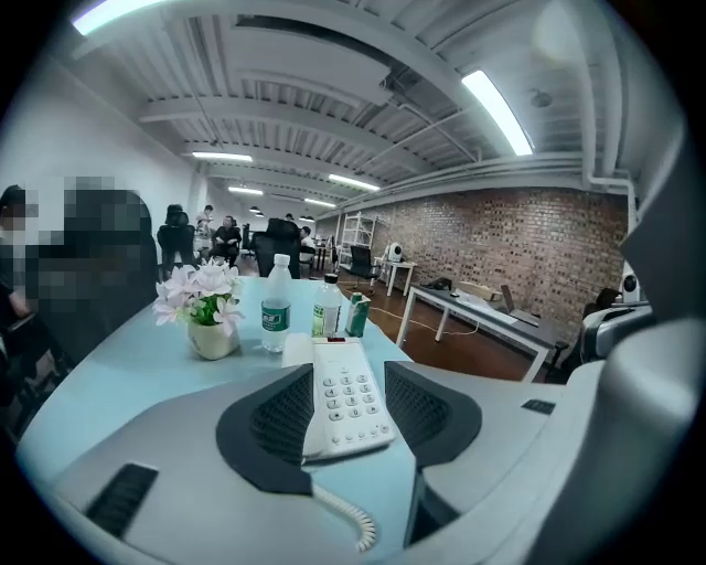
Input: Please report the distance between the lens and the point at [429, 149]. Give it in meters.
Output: Looks like 2.488 meters.
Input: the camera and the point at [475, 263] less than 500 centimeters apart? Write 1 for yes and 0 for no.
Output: 1
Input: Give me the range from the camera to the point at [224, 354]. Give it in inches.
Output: Maybe 11.4 inches.
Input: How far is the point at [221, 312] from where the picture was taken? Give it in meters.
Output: 0.254 meters or so.
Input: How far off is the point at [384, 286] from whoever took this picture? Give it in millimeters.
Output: It's roughly 4401 millimeters from the lens.
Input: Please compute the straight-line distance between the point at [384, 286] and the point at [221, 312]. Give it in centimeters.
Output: I'd say 428.9 centimeters.
